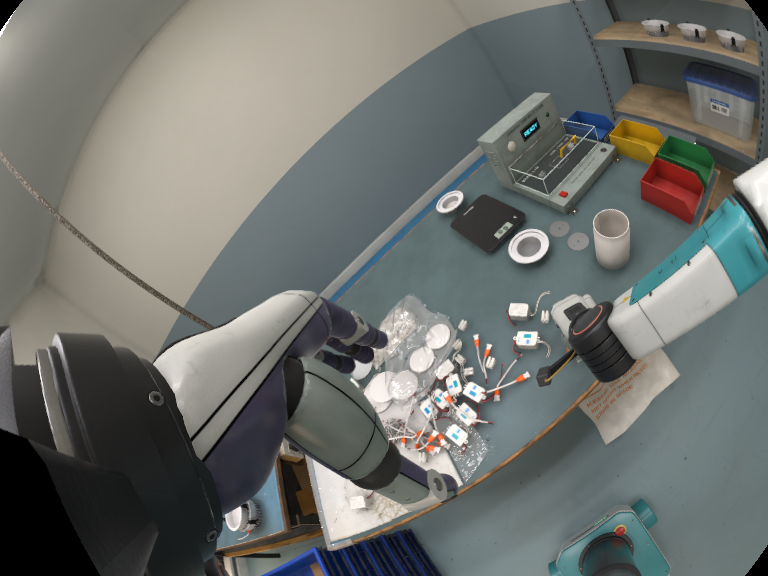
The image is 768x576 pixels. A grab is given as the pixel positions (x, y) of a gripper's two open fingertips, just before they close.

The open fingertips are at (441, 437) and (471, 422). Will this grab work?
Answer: No

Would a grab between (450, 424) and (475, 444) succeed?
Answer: Yes

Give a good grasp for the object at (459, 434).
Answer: [[447, 426], [475, 444]]

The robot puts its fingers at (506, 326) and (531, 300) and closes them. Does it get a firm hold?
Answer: Yes

